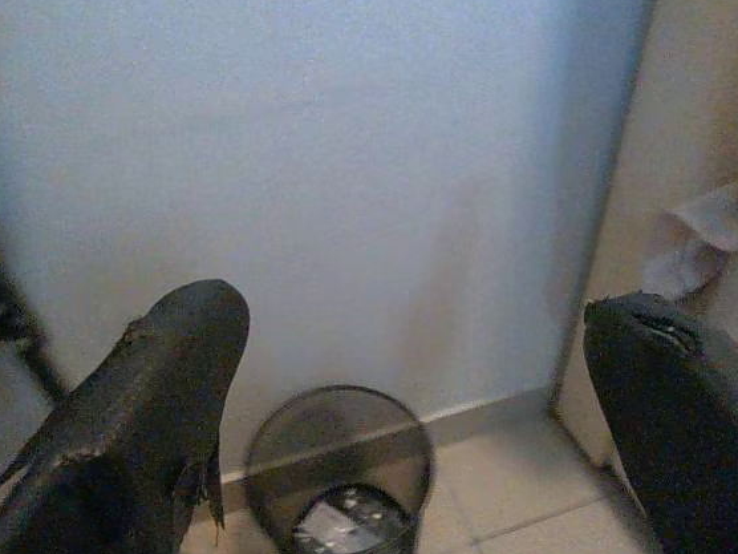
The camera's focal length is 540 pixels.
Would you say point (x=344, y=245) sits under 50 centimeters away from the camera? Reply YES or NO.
NO
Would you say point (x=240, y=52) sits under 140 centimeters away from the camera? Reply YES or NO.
YES
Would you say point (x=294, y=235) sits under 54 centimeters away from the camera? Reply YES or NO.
NO
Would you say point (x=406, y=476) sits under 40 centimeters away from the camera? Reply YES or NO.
NO
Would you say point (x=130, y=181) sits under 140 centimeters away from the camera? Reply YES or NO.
YES
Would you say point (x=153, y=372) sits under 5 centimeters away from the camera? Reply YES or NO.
NO
